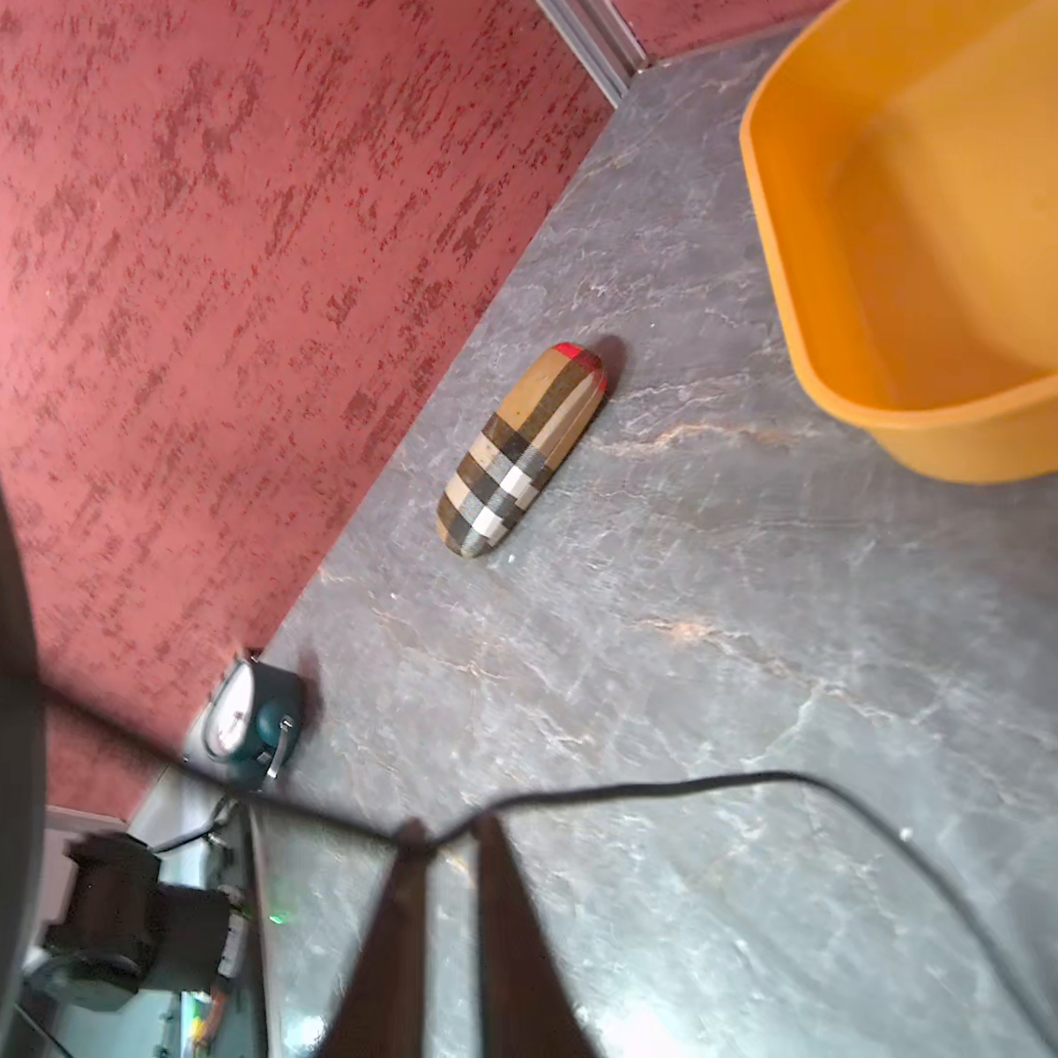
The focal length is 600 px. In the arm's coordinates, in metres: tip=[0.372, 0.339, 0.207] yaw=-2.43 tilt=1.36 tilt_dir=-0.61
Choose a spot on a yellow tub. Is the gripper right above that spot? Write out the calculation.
Yellow tub: at (1028, 230)
Where the gripper would land: (887, 988)
Error right in the image: about 0.167 m
Error up in the image: about 0.214 m
Image right, in the arm's axes = (cos(yaw), sin(yaw)) = (cos(-2.43), sin(-2.43)) = (-0.757, -0.653)
Image up, in the arm's axes = (-sin(yaw), cos(yaw)) = (0.653, -0.757)
Move = error right * image right + error up * image up = 0.167 * (-0.757, -0.653) + 0.214 * (0.653, -0.757) = (0.013, -0.271) m
New position = tip + move = (0.372, 0.339) + (0.013, -0.271) = (0.385, 0.068) m
Length of the move = sqrt(0.013^2 + (-0.271)^2) = 0.271 m
Lined up (within 0.02 m)? 0.271 >= 0.02, so no
